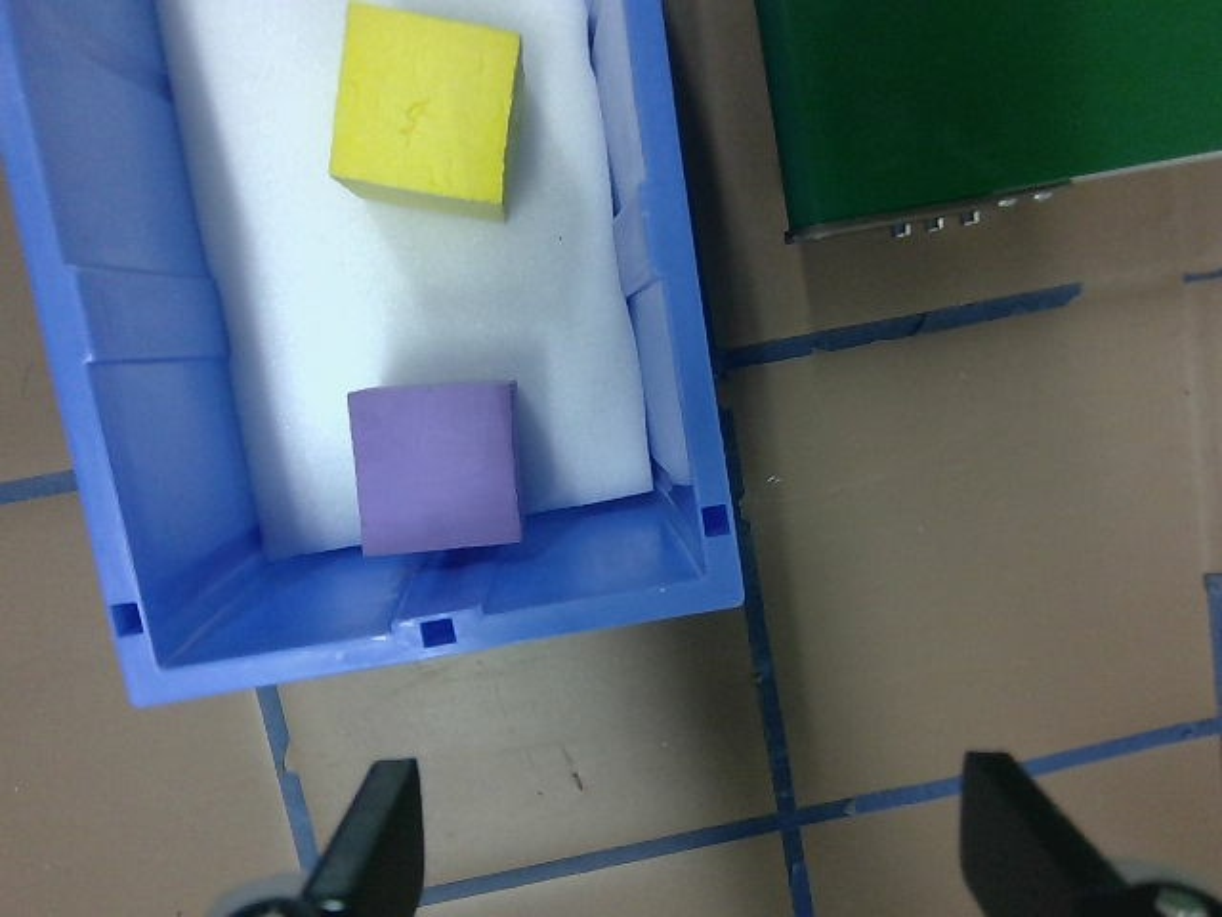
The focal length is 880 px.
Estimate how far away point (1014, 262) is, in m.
0.41
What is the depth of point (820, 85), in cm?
33.4
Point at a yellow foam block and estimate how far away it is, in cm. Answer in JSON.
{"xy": [426, 81], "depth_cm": 31.3}
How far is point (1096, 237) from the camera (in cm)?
41.6
